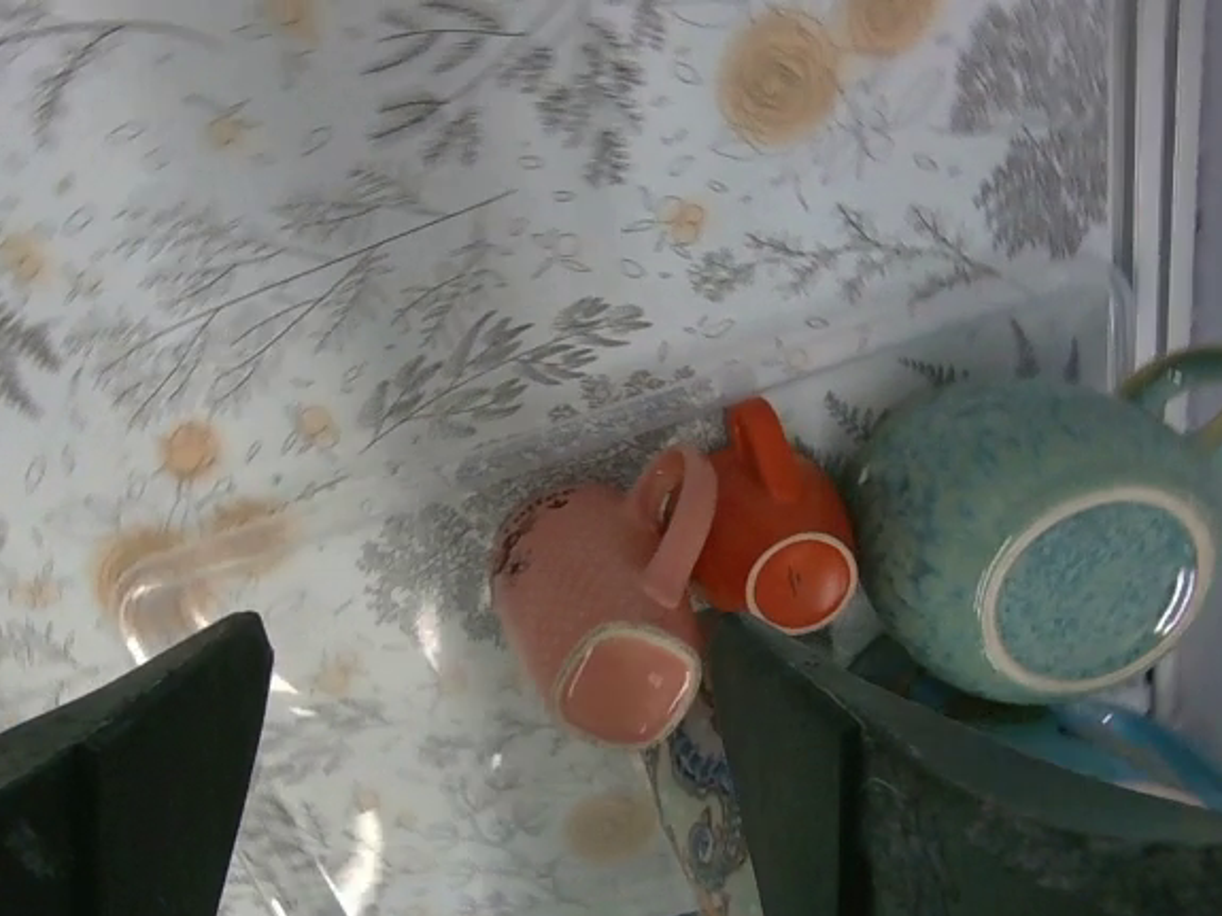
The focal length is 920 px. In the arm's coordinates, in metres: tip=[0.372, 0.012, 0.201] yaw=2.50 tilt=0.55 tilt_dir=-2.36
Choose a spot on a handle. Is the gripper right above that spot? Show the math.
Handle: pixel (681, 477)
Going straight down, the gripper lands at: (448, 400)
Gap right in the image ≈ 0.074 m
Gap up in the image ≈ -0.019 m
Image right, in the arm's axes = (cos(yaw), sin(yaw)) = (cos(2.50), sin(2.50)) = (-0.801, 0.598)
Image up, in the arm's axes = (-sin(yaw), cos(yaw)) = (-0.598, -0.801)
Move = gap right × image right + gap up × image up = 0.074 × (-0.801, 0.598) + (-0.019) × (-0.598, -0.801) = (-0.048, 0.059) m
Goal = tip + move = (0.372, 0.012) + (-0.048, 0.059) = (0.324, 0.071) m
Distance to move = √((-0.048)² + 0.059²) = 0.076 m
Lined up (within 0.02 m)? 0.076 ≥ 0.02, so no
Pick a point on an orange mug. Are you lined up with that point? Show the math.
Orange mug: pixel (774, 572)
Going straight down, the gripper lands at: (448, 400)
Gap right in the image ≈ 0.104 m
Gap up in the image ≈ -0.050 m
Image right, in the arm's axes = (cos(yaw), sin(yaw)) = (cos(2.50), sin(2.50)) = (-0.801, 0.598)
Image up, in the arm's axes = (-sin(yaw), cos(yaw)) = (-0.598, -0.801)
Move = gap right × image right + gap up × image up = 0.104 × (-0.801, 0.598) + (-0.050) × (-0.598, -0.801) = (-0.053, 0.102) m
Goal = tip + move = (0.372, 0.012) + (-0.053, 0.102) = (0.319, 0.114) m
Distance to move = √((-0.053)² + 0.102²) = 0.115 m
Lined up (within 0.02 m)? 0.115 ≥ 0.02, so no
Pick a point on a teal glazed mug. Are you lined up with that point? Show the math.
Teal glazed mug: pixel (1038, 500)
Going straight down, the gripper lands at: (448, 400)
Gap right in the image ≈ 0.169 m
Gap up in the image ≈ -0.017 m
Image right, in the arm's axes = (cos(yaw), sin(yaw)) = (cos(2.50), sin(2.50)) = (-0.801, 0.598)
Image up, in the arm's axes = (-sin(yaw), cos(yaw)) = (-0.598, -0.801)
Move = gap right × image right + gap up × image up = 0.169 × (-0.801, 0.598) + (-0.017) × (-0.598, -0.801) = (-0.125, 0.115) m
Goal = tip + move = (0.372, 0.012) + (-0.125, 0.115) = (0.247, 0.127) m
Distance to move = √((-0.125)² + 0.115²) = 0.170 m
Lined up (within 0.02 m)? 0.170 ≥ 0.02, so no
